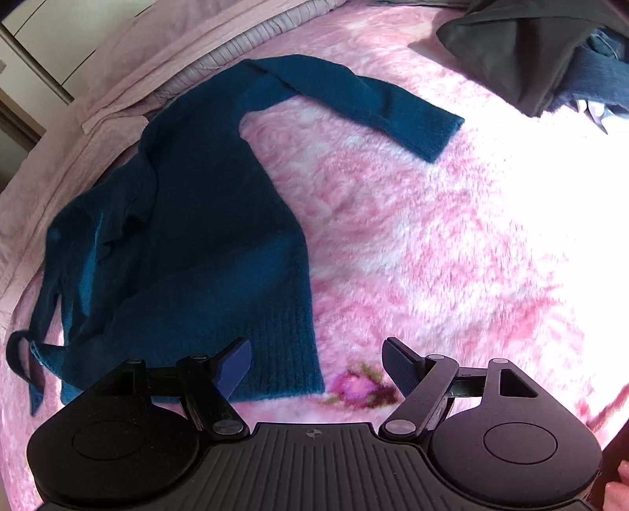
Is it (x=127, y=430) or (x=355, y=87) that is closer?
(x=127, y=430)

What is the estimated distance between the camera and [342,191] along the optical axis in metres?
0.280

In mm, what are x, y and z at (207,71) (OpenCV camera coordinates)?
(-249, -464, 518)

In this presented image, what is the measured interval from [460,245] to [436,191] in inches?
2.38

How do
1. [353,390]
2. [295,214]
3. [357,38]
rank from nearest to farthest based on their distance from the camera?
[353,390], [295,214], [357,38]

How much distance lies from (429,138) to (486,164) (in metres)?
0.064

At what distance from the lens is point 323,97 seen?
321mm

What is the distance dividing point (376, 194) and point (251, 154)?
16.1 cm

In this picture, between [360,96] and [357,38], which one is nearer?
[360,96]

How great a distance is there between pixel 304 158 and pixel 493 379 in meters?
0.300

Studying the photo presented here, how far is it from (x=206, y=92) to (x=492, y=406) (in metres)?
0.517

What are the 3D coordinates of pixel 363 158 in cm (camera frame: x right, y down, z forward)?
(4.9, -12.2, 29.0)

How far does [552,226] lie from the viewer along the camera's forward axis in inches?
7.43

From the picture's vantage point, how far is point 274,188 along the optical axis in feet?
0.962

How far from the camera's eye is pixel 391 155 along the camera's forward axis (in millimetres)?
278

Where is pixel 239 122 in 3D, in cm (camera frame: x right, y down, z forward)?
(-11.0, -21.9, 37.2)

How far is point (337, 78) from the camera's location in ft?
1.008

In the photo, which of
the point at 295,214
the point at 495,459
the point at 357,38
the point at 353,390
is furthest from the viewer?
the point at 357,38

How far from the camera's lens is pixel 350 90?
29.9 centimetres

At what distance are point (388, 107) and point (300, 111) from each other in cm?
13.0

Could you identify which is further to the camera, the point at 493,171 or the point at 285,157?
the point at 285,157

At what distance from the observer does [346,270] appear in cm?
24.4

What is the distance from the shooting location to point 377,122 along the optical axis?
0.284 m
